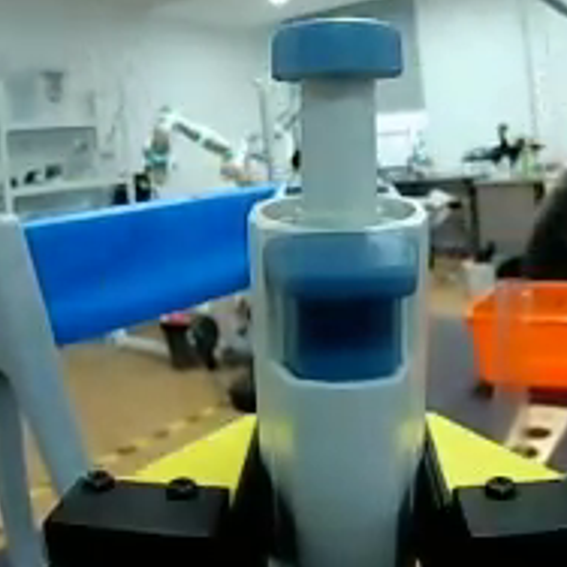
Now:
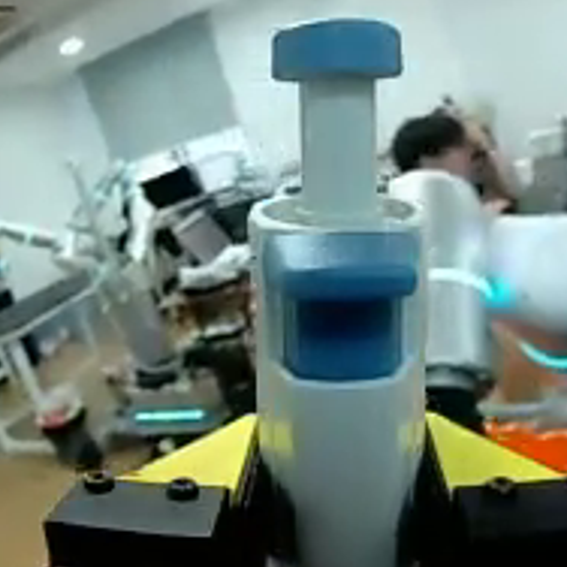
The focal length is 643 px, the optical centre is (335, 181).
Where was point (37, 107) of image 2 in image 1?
[234, 44]
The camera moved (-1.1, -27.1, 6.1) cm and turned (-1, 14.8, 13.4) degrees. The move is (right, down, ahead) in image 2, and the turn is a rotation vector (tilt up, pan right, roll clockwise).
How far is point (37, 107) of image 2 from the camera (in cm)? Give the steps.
Same point in image 1: (234, 44)
Lens distortion: too large to triangulate
Estimated depth ≈ 583.8 cm
